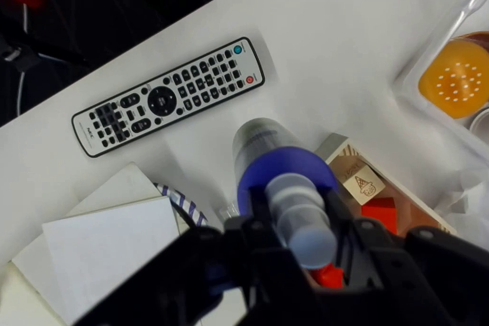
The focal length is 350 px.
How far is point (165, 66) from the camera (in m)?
0.368
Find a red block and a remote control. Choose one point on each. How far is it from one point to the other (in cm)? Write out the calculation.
Red block: at (378, 209), depth ≈ 34.8 cm
Remote control: at (221, 75), depth ≈ 35.1 cm
Gap in the image plane ≈ 20.8 cm
Depth gap = 35.1 − 34.8 = 0.3 cm
Total distance = √(gap in the image plane² + depth gap²) = √(20.8² + 0.3²) = 20.8 cm
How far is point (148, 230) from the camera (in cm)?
35.8
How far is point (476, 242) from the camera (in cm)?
34.3
